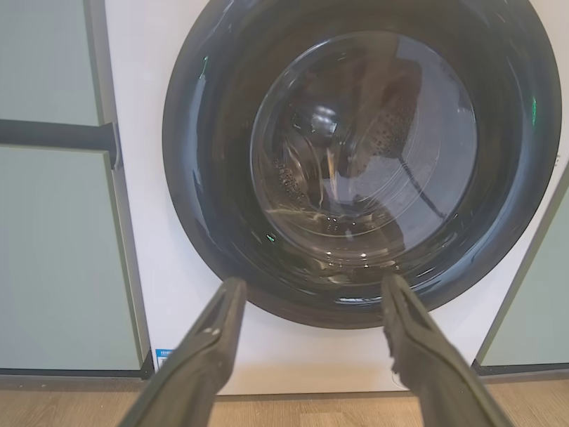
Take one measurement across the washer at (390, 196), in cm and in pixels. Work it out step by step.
Physical span ≈ 53.5 cm
Edges: (129, 196), (548, 196)
Span in pixels = 548 - 129 = 419 px
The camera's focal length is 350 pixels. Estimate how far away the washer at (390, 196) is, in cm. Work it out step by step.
Distance from the camera = focal length · physical span / span in pixels = 350 · 53.5 / 419 = 44.7 cm
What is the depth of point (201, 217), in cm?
41.6
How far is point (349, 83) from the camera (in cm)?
41.1
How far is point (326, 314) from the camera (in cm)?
50.1
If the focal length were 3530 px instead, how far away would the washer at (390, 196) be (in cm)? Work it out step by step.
Distance from the camera = focal length · physical span / span in pixels = 3530 · 53.5 / 419 = 450.7 cm
